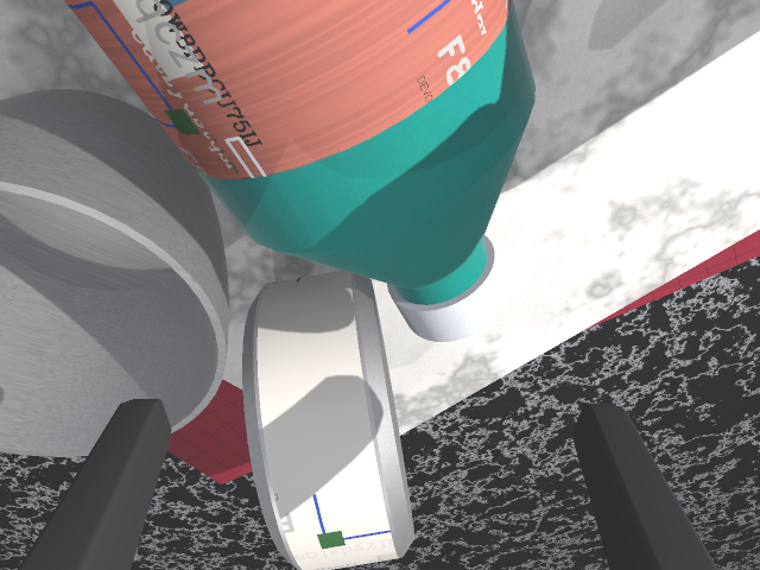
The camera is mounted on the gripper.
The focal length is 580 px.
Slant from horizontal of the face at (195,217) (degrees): 83
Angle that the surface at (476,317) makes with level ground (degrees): 17
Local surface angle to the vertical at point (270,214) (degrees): 57
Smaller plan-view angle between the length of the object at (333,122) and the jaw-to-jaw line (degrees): 65
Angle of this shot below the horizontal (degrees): 48
